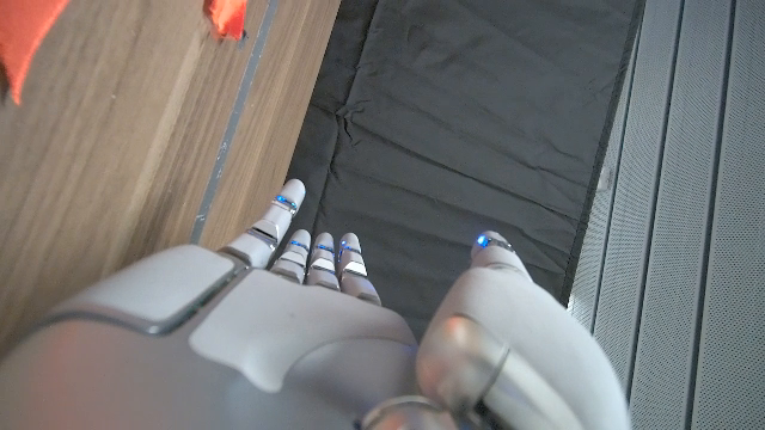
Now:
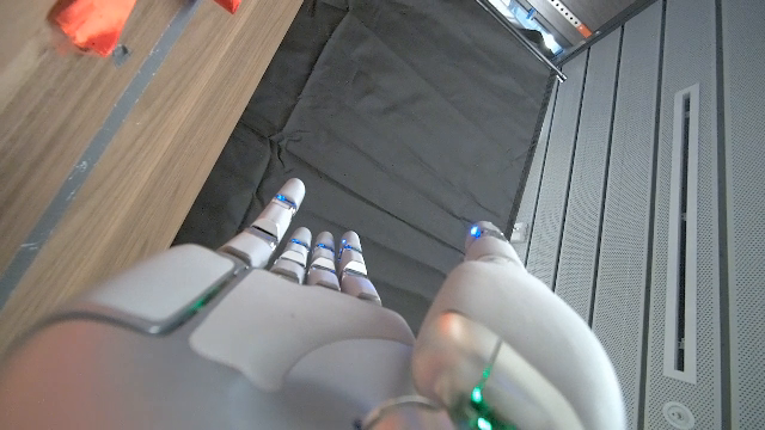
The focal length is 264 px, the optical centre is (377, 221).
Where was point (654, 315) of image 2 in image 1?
out of view
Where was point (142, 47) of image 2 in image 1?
[253, 29]
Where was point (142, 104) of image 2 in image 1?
[254, 86]
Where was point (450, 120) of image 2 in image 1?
[516, 59]
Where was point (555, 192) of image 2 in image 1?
[648, 126]
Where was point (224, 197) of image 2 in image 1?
[304, 176]
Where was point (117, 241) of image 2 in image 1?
[243, 216]
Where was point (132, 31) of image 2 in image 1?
[248, 14]
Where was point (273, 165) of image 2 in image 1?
[341, 139]
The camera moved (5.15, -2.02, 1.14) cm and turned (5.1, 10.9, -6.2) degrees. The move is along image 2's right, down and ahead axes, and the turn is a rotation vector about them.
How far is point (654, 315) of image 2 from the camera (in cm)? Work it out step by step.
In image 1: out of view, so can't triangulate
Depth ≈ 101.4 cm
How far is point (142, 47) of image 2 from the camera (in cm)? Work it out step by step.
In image 1: (253, 29)
Lens distortion: small, but non-square pixels can throw off triangulation
Depth ≈ 21.4 cm
